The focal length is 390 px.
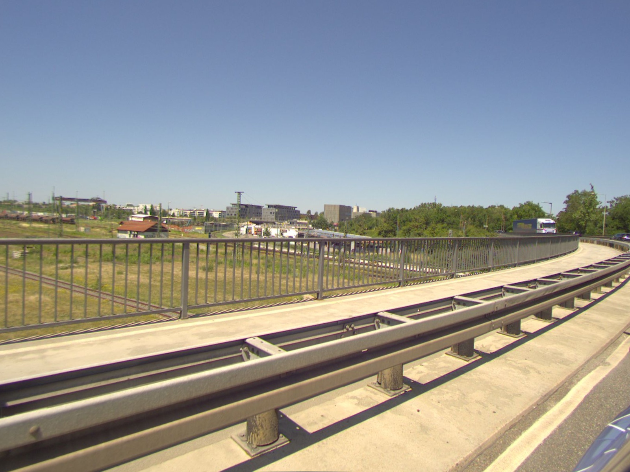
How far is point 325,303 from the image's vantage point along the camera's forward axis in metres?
45.3

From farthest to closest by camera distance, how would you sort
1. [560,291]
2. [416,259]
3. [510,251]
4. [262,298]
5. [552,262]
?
1. [262,298]
2. [552,262]
3. [510,251]
4. [416,259]
5. [560,291]

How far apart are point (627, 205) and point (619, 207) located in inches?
110

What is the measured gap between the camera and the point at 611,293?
8.57 meters

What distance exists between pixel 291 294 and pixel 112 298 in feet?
68.3

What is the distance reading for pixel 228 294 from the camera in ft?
155

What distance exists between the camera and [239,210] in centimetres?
7601

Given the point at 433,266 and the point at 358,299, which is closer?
the point at 433,266

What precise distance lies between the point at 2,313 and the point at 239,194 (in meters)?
46.0

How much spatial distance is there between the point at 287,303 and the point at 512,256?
108 ft

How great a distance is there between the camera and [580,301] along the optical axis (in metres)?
7.53

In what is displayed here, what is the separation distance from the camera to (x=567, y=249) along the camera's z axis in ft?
65.2

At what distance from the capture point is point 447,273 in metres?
9.37

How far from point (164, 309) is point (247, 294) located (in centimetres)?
1089

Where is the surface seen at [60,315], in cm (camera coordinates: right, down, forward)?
(-2240, 673, 3399)

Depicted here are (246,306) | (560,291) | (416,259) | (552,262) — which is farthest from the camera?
(246,306)

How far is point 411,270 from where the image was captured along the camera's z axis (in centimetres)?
836

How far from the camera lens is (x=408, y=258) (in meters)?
8.18

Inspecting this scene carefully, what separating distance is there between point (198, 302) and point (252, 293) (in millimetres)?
8393

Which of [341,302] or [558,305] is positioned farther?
[341,302]

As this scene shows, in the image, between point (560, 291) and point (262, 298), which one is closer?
point (560, 291)

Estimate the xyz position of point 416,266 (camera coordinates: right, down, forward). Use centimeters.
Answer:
(217, 63, 845)

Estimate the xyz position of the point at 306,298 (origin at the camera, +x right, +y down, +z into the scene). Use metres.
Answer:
(-1.06, 7.04, 45.53)
